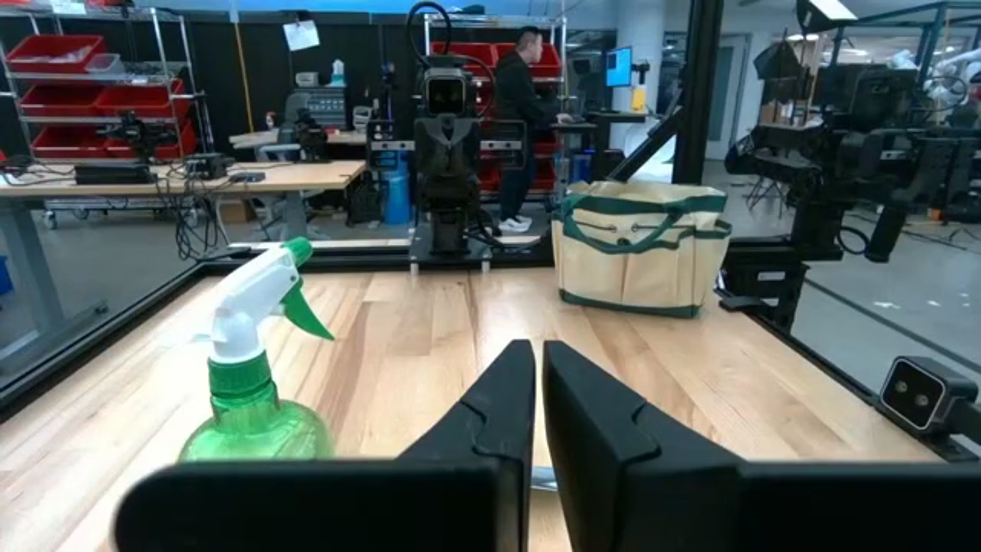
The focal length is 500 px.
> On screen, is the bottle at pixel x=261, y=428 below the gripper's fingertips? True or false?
True
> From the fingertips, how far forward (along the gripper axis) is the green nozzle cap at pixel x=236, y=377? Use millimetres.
129 mm
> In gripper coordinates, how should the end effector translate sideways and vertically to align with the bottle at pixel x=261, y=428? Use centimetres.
Left: 13.5 cm and down: 10.8 cm
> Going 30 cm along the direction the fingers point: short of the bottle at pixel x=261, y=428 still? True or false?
False
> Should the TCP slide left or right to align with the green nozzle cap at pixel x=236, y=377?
Left
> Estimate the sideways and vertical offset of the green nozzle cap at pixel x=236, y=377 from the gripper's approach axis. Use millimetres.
Left: 146 mm and down: 81 mm
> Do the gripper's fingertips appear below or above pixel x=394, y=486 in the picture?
Above
